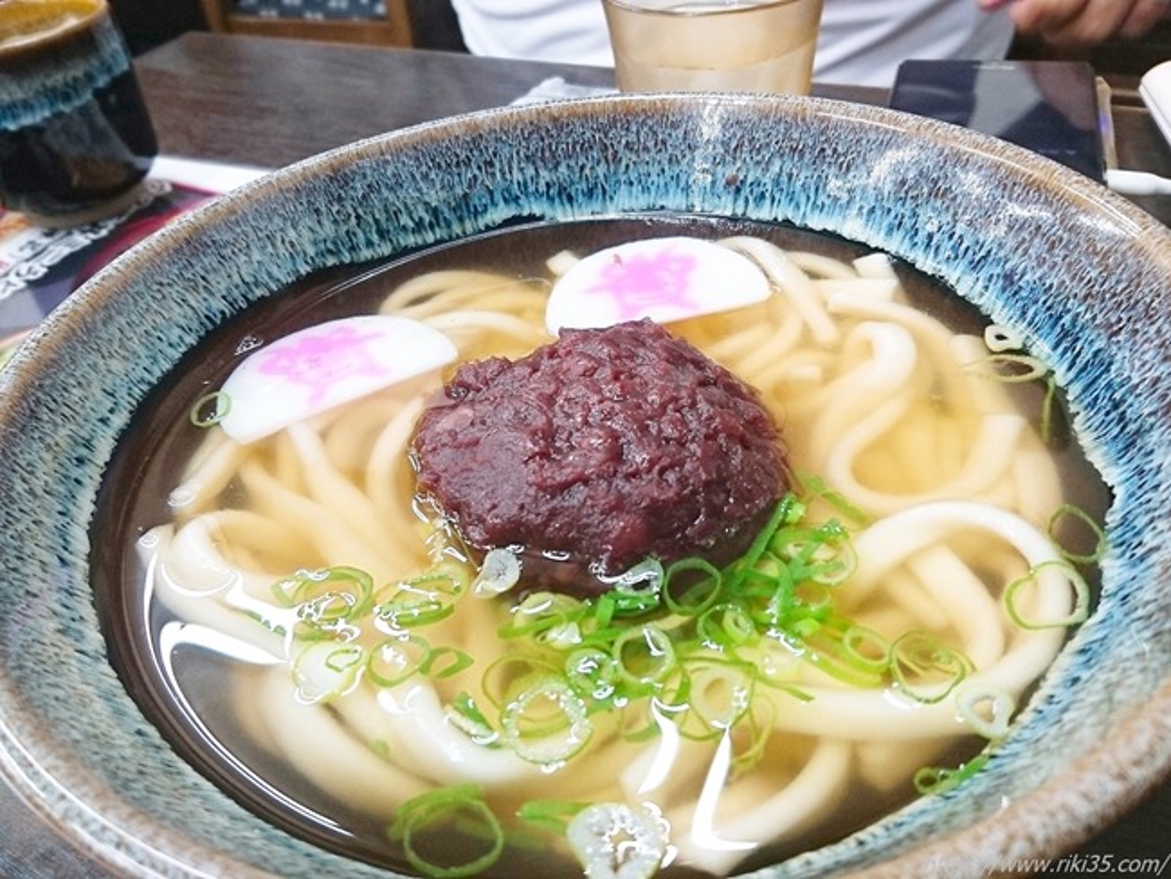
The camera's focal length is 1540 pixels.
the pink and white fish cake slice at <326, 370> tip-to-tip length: 5 centimeters
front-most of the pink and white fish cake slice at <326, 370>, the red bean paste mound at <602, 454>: the red bean paste mound
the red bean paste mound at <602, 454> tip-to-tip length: 6 centimeters
